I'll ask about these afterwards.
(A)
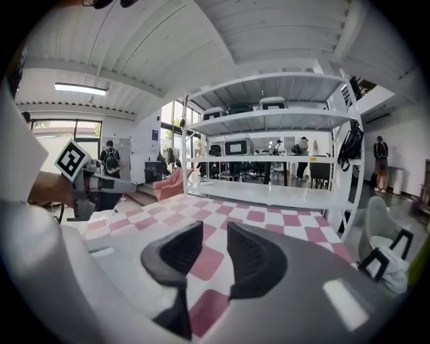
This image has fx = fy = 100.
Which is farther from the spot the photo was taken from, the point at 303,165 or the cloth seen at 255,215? The point at 303,165
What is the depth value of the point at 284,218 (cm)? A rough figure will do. 33 cm
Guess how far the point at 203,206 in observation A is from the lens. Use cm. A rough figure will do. 50 cm
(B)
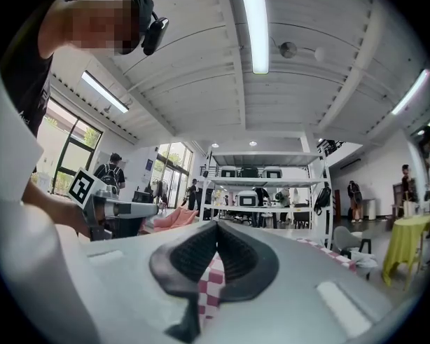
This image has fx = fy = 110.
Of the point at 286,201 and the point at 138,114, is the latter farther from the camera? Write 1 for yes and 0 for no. 0
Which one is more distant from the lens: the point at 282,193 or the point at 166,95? The point at 282,193
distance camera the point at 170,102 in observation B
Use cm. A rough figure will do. 192 cm
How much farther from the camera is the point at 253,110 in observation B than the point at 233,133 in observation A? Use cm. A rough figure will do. 41 cm
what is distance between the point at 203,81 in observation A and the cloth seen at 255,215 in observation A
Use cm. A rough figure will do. 249 cm
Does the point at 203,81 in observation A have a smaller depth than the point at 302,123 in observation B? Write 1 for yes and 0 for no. 1
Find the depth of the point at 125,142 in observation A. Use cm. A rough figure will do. 267 cm
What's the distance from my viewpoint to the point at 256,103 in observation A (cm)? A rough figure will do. 132 cm
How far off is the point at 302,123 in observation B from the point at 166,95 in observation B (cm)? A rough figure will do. 314 cm
